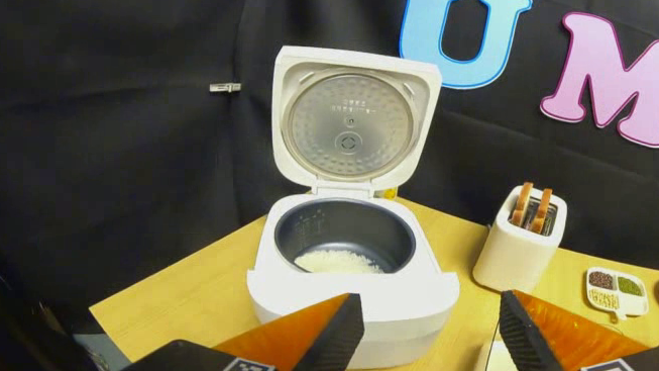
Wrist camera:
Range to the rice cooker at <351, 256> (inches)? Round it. 22
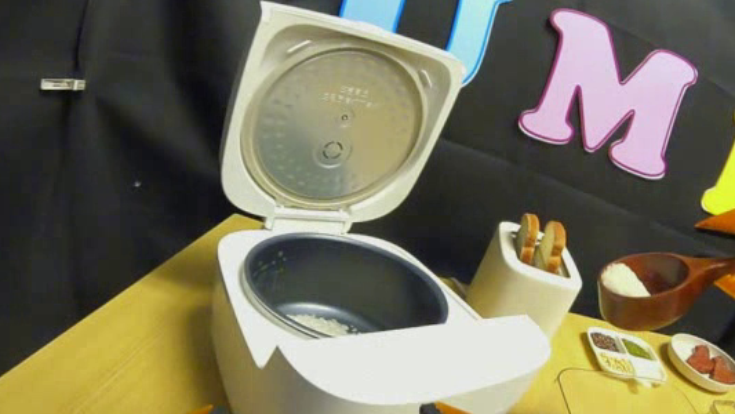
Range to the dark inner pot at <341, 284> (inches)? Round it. 20
